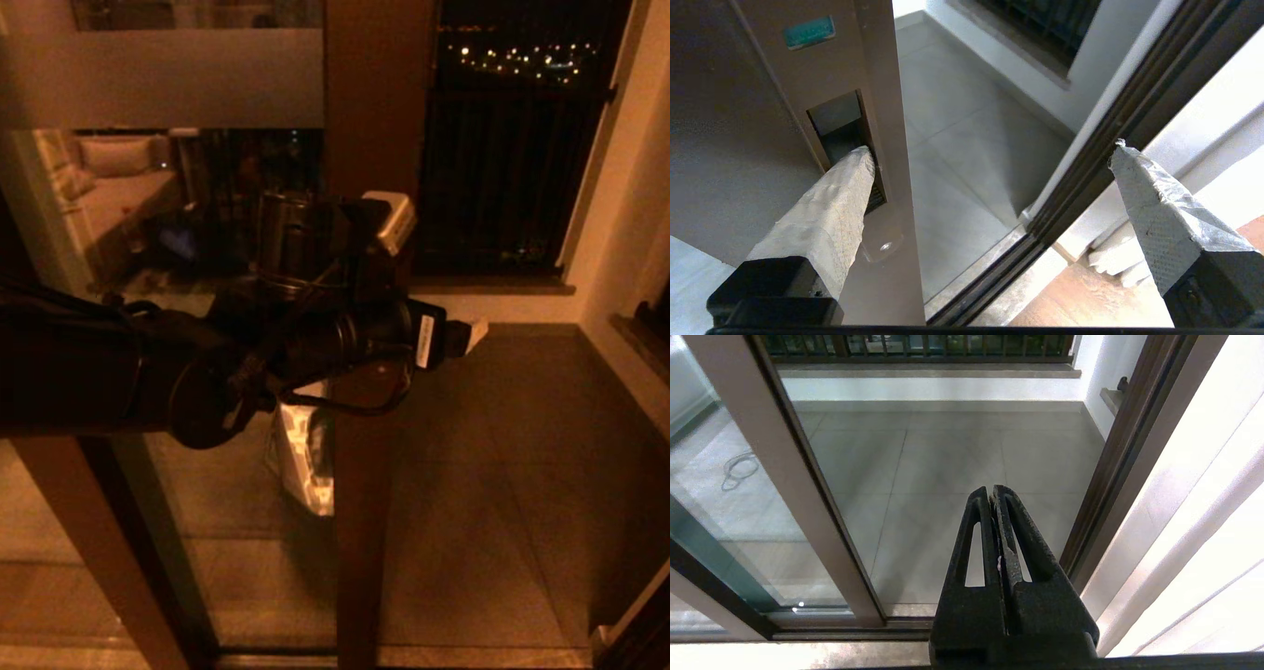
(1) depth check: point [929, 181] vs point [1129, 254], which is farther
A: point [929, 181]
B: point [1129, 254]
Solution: A: point [929, 181]
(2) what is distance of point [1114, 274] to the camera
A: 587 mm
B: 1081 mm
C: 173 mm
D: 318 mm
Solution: B: 1081 mm
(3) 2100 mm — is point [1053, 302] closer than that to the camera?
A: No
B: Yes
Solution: B: Yes
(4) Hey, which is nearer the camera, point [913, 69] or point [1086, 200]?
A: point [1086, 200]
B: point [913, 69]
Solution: A: point [1086, 200]
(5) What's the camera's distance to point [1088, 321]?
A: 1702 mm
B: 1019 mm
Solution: B: 1019 mm
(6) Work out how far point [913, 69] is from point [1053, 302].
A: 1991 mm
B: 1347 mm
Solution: B: 1347 mm
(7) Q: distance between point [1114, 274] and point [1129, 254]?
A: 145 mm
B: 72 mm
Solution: A: 145 mm
